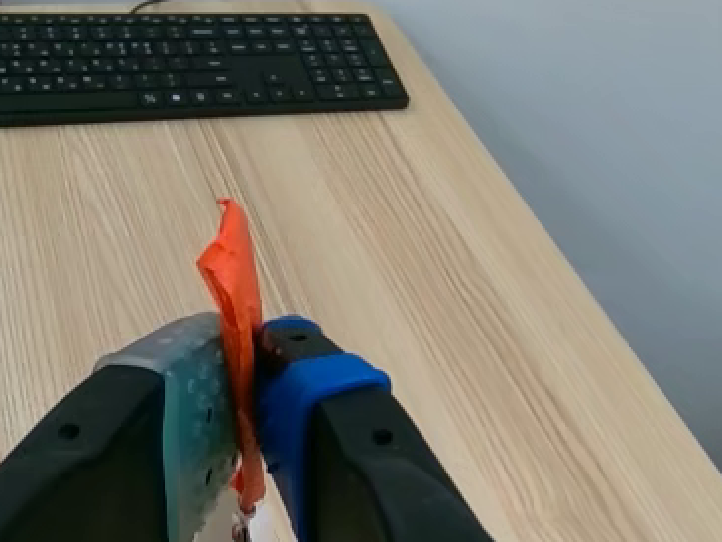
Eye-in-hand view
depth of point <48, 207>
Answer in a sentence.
Point <48, 207> sits 19.2 in from the camera.
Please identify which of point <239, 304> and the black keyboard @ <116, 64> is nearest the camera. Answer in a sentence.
Out of point <239, 304> and the black keyboard @ <116, 64>, closest to the camera is point <239, 304>.
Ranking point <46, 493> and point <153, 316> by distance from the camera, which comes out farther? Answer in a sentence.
Between point <46, 493> and point <153, 316>, the greater distance from the camera belongs to point <153, 316>.
